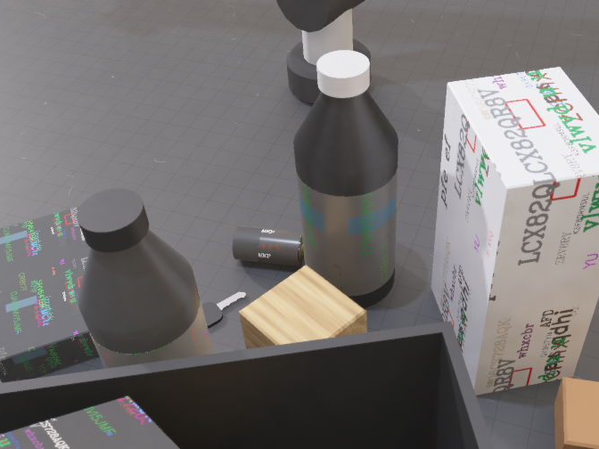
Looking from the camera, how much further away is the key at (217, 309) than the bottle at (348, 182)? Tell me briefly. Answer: 8.7cm more distance.
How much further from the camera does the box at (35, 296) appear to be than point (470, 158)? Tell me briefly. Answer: By about 12.5cm.
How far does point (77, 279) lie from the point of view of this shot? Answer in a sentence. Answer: Its depth is about 51.2cm.
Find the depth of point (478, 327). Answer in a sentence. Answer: It's about 41.2cm away.
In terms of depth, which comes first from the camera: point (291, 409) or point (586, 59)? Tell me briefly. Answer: Point (291, 409), by the look of it.
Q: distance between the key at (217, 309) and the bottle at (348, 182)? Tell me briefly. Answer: 14.9cm or so.
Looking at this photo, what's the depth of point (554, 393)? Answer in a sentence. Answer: That's 44.5cm.
